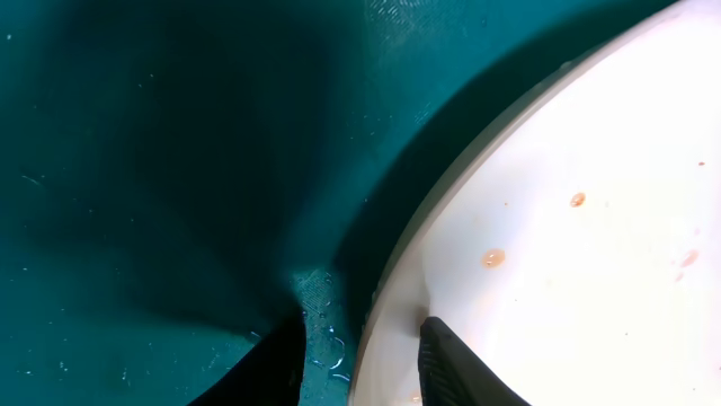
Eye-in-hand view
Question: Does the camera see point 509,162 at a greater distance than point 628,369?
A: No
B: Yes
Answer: A: No

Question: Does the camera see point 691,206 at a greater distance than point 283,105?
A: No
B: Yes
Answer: B: Yes

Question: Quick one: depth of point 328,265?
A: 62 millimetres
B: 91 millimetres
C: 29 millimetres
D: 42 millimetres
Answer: B: 91 millimetres

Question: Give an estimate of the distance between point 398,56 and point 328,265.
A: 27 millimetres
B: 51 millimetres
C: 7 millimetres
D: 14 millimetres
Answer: B: 51 millimetres

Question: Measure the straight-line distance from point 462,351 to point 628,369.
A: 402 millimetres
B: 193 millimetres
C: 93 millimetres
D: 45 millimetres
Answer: C: 93 millimetres

